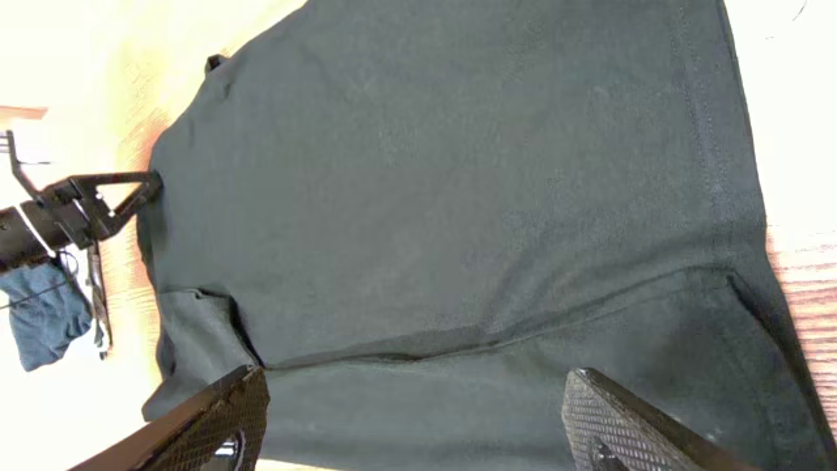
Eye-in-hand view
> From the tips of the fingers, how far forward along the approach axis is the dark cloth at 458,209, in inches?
7.1 inches.
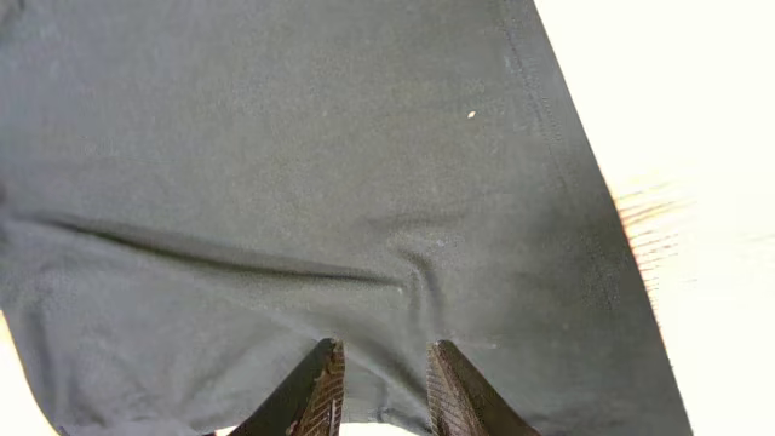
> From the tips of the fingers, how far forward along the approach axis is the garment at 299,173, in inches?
7.3 inches.
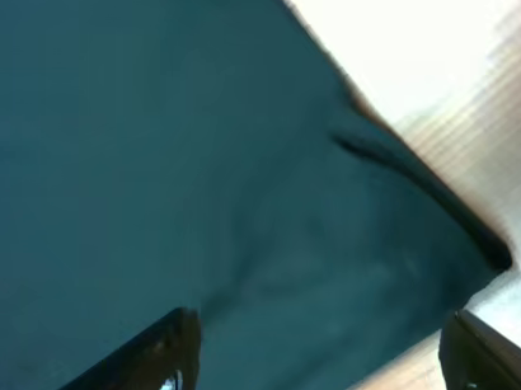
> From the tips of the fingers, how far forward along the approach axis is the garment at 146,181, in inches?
6.4 inches.
